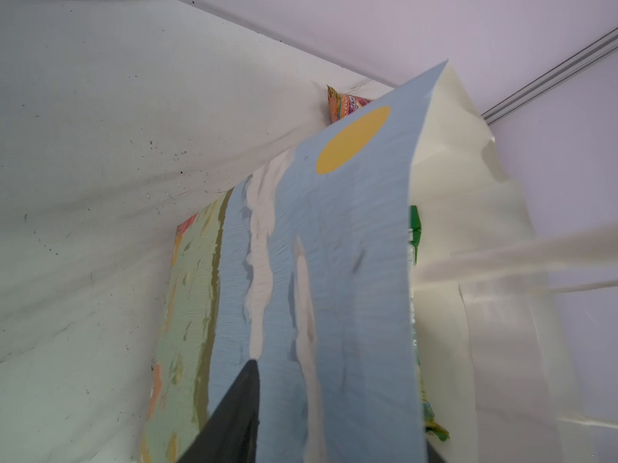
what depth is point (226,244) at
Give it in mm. 152 mm
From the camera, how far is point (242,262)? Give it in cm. 13.1 cm
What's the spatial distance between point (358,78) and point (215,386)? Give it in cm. 56.2 cm
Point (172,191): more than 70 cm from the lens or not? no
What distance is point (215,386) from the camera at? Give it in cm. 12.6 cm
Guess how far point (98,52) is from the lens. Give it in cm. 30.2 cm
